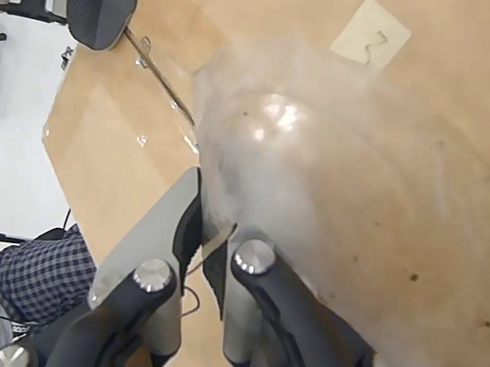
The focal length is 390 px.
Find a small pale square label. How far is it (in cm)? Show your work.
Position in the image: (371, 34)
Endpoints: (354, 61), (391, 13)
Size in pixels = sqrt((391 - 354)**2 + (61 - 13)**2) = 61 px
True size ~ 1.7 cm
Distance = focal length * true size / size in pixels = 390 * 1.7 / 61 = 10.9 cm
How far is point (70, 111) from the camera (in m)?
0.257
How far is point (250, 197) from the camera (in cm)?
10.6
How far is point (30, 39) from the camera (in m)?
2.187
